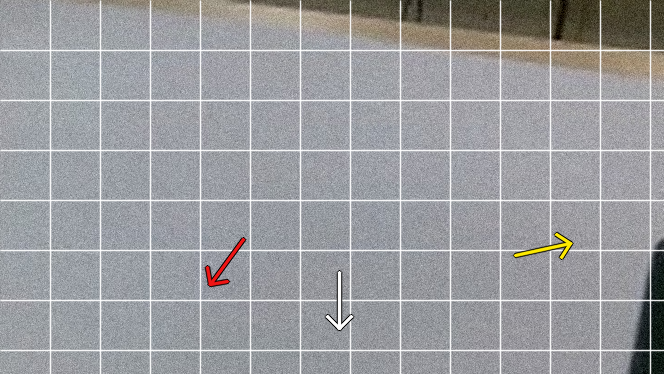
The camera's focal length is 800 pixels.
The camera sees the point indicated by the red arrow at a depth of 25 centimeters.
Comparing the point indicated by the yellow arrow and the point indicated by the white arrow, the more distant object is the point indicated by the yellow arrow.
